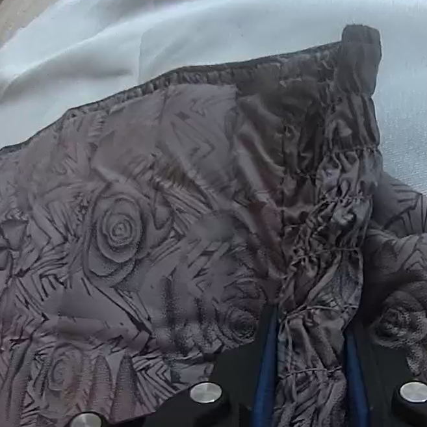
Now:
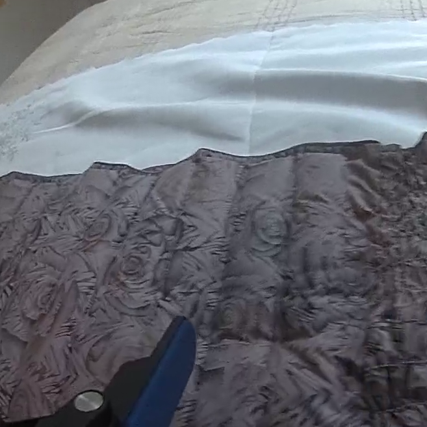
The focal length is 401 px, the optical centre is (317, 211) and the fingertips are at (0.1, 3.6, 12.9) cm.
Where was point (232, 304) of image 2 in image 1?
[67, 356]
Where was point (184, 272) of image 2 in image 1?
[14, 310]
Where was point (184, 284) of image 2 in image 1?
[14, 328]
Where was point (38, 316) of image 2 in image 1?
out of view
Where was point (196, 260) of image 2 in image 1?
[25, 291]
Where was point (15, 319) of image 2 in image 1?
out of view
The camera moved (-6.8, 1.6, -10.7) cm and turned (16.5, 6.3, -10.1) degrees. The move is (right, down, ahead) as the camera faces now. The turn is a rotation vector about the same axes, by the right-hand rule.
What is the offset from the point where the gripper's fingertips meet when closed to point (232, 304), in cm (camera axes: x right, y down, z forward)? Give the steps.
In image 1: (67, 356)
Lens distortion: too large to triangulate
Estimated depth ≈ 18.3 cm
Right of the camera ≈ -4.0 cm
Down from the camera ≈ 4.4 cm
From the fingertips = (right, down, depth) − fingertips = (-4.0, 4.4, 18.3) − (0.1, 3.6, 12.9) = (-4.1, 0.8, 5.4) cm
Between the fingers? no
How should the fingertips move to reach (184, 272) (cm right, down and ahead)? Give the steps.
In image 1: (14, 310)
Lens distortion: too large to triangulate
Estimated depth ≈ 19.4 cm
Right of the camera ≈ -6.7 cm
Down from the camera ≈ 3.1 cm
From the fingertips = (right, down, depth) − fingertips = (-6.7, 3.1, 19.4) − (0.1, 3.6, 12.9) = (-6.8, -0.5, 6.5) cm
Between the fingers? no
